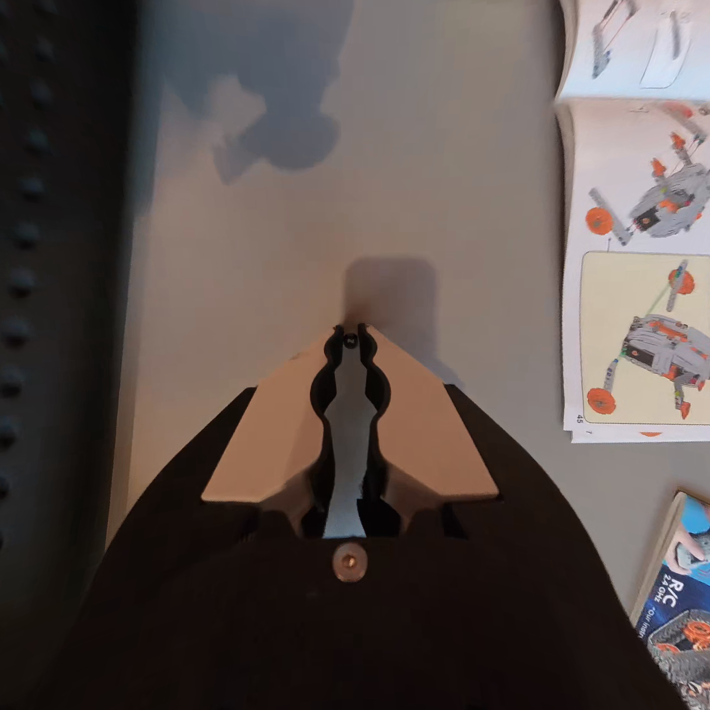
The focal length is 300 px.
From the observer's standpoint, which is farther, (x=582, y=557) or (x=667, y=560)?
(x=667, y=560)

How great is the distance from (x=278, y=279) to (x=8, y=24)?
0.545 feet

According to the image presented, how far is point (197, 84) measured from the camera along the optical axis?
16.1 cm

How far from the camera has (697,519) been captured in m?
0.148

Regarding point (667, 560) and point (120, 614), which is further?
point (667, 560)

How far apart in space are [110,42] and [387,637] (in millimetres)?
251

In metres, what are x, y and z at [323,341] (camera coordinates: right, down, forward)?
(-0.013, -0.006, 0.120)

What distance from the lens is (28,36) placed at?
0.138 metres

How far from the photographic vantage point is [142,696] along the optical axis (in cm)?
3.8

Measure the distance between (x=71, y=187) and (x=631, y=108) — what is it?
0.280 metres

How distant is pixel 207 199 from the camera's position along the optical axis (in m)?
0.158

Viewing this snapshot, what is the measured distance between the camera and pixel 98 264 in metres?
0.141

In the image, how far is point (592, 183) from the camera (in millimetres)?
152

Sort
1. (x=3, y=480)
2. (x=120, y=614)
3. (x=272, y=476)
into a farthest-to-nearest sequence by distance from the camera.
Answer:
(x=3, y=480) → (x=272, y=476) → (x=120, y=614)

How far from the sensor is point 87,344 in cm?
13.8

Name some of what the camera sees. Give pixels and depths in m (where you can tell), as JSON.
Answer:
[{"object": "blue box", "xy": [676, 599], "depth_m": 0.147}, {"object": "desk", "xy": [249, 249], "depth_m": 0.157}, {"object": "small black pin", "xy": [349, 341]}, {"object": "open booklet", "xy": [634, 269], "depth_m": 0.156}]

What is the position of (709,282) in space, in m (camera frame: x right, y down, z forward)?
(0.188, -0.038, 0.157)

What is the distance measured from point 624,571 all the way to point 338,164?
0.846 feet
